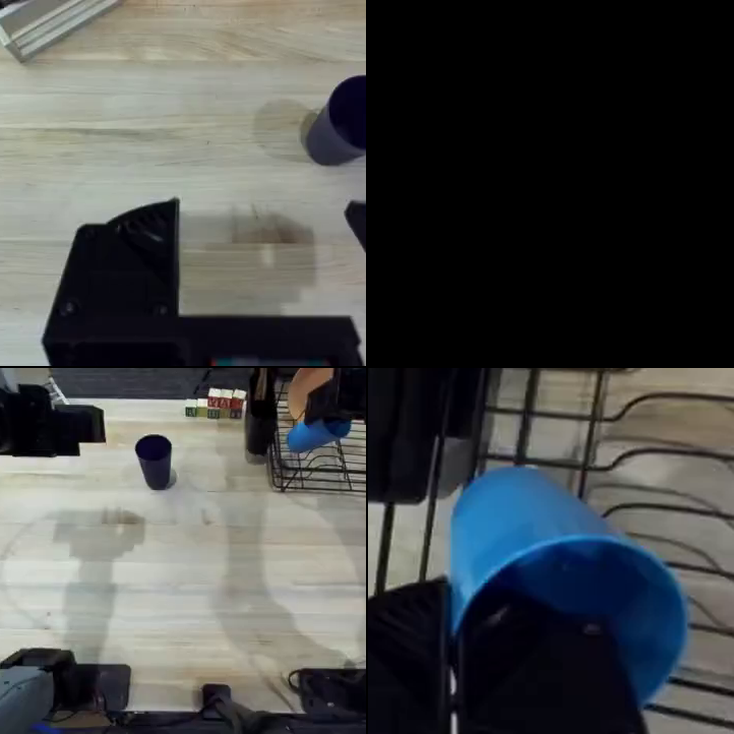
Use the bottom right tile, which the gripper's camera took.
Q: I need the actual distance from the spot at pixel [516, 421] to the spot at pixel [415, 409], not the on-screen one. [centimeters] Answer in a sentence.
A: I'd say 8.9 centimeters.
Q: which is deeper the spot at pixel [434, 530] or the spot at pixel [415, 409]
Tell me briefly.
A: Farther: the spot at pixel [434, 530]
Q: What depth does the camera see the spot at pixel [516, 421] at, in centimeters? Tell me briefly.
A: Close to 34.7 centimeters.
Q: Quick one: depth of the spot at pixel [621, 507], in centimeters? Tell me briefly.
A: 34.4 centimeters or so.
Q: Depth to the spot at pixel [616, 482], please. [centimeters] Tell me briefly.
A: Maybe 34.6 centimeters.
